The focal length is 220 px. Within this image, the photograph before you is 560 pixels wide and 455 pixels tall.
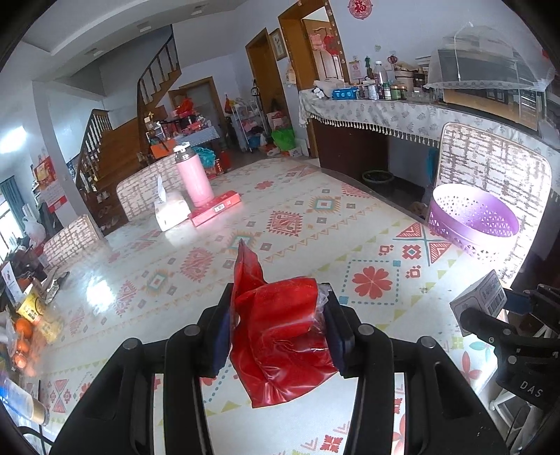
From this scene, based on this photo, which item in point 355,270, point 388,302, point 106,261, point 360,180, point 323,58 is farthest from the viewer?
point 323,58

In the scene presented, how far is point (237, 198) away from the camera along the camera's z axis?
53.9cm

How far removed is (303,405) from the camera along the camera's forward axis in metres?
0.162

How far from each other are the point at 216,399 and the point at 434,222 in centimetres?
43.6

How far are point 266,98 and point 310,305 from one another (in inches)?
165.44

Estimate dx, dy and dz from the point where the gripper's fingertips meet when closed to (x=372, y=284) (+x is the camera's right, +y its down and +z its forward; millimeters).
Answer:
(124, 34, 129)

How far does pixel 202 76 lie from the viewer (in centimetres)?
369.2

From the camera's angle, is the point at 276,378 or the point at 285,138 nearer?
the point at 276,378

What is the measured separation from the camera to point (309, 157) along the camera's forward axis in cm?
299.0

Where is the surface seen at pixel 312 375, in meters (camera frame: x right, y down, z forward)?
(0.017, 0.071, 0.089)

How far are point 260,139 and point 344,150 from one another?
267.9 cm

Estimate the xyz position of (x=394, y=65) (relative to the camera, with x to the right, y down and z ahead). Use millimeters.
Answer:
(877, -1268, 1074)

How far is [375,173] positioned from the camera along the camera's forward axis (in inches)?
62.65

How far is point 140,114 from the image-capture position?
2.524 m

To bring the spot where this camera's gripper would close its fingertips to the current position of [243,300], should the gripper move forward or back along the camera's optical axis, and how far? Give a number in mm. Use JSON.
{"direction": "back", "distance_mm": 31}

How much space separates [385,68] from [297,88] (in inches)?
57.73

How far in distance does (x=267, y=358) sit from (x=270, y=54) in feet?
12.129

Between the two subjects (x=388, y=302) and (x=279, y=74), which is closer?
(x=388, y=302)

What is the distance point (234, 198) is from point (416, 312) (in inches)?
18.32

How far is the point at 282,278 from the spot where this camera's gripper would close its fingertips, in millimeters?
181

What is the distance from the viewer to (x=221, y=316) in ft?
0.276

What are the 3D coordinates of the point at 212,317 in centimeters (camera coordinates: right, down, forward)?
(-2.8, 3.6, 8.4)

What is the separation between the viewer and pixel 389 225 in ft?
1.119

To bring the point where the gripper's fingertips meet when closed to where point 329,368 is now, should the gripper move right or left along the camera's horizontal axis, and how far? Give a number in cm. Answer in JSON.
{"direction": "right", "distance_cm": 2.6}

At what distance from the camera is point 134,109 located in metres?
3.416

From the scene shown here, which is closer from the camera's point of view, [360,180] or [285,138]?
[360,180]

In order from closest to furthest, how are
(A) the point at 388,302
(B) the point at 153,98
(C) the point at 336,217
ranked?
(A) the point at 388,302, (C) the point at 336,217, (B) the point at 153,98
